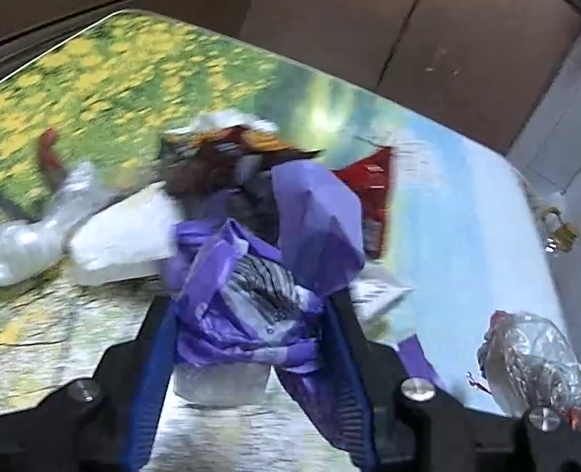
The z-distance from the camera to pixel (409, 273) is 337 mm.
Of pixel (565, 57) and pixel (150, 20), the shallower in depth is pixel (150, 20).
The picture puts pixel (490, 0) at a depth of 958 mm.
